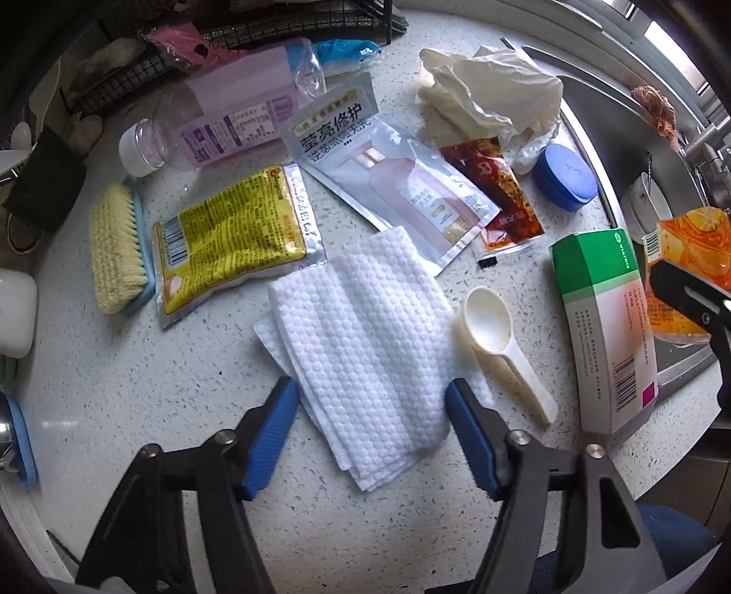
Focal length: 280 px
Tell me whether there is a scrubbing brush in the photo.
Yes, there is a scrubbing brush in the photo.
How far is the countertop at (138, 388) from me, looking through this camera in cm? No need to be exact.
12 centimetres
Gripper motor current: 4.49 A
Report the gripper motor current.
The gripper motor current is 4.49 A.
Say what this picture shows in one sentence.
The picture shows a gripper over a cluttered counter beside a sink, with packets, a bottle, a brush and a folded white cloth or paper towel on it.
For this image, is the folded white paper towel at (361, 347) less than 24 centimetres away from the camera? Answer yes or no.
yes
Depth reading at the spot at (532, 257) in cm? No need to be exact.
13 centimetres
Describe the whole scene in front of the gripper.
Two dark gripper jaws with blue pads reach over a speckled light countertop, with a folded white textured cloth or paper towel between them. Around it are a brush with pale bristles, a yellow packet, a clear bottle, other packets, a white scoop, a blue lid and a green and white box. A metal sink is on the right, and a black wire rack stands at the back.
